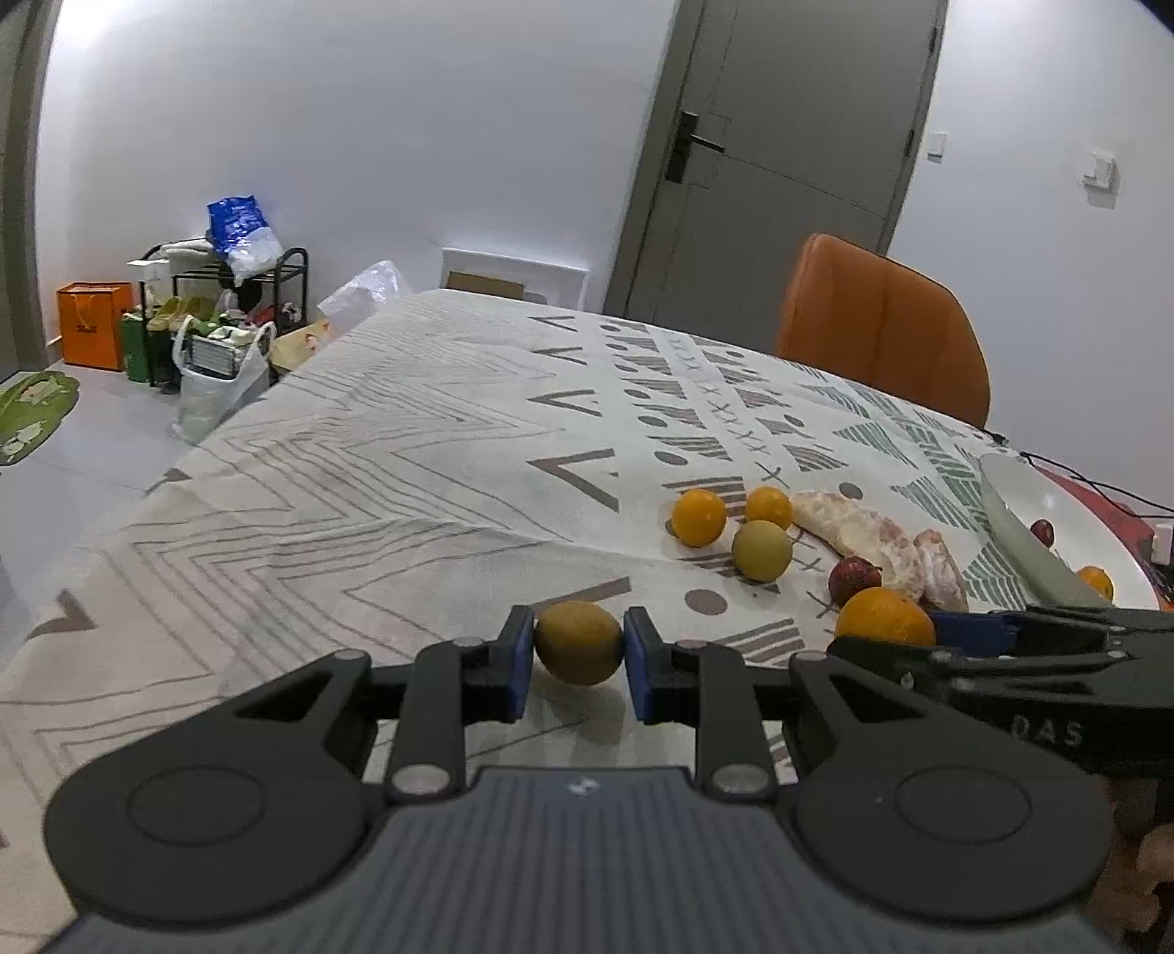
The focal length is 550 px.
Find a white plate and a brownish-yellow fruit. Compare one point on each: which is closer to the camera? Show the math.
White plate: pixel (1017, 494), depth ~ 35.6 cm
Brownish-yellow fruit: pixel (577, 637), depth ~ 13.3 cm
Depths: 13.3 < 35.6
Answer: brownish-yellow fruit
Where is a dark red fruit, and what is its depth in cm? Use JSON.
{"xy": [853, 574], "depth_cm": 22.2}
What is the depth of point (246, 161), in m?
1.323
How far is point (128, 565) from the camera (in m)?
0.147
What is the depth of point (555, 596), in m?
0.196
